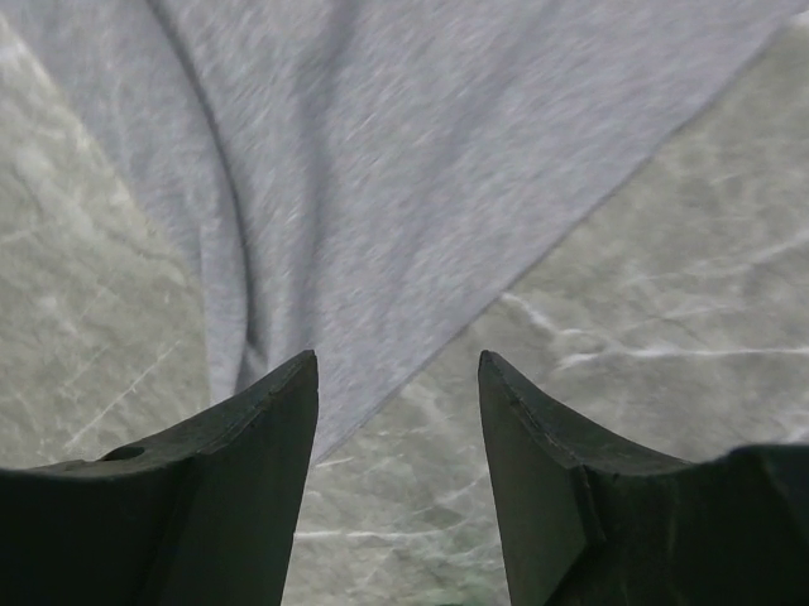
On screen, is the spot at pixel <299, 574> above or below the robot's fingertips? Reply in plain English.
In the picture, the spot at pixel <299, 574> is below the robot's fingertips.
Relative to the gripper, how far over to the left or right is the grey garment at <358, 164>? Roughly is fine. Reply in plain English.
Compared with the fingertips, the grey garment at <358, 164> sits off to the side by 2 centimetres left.
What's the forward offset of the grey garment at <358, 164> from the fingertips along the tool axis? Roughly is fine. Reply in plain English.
Looking down the gripper's axis, the fingertips are behind the grey garment at <358, 164> by 12 centimetres.
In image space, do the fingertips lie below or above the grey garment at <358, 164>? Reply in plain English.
The fingertips appear below the grey garment at <358, 164> in the photo.
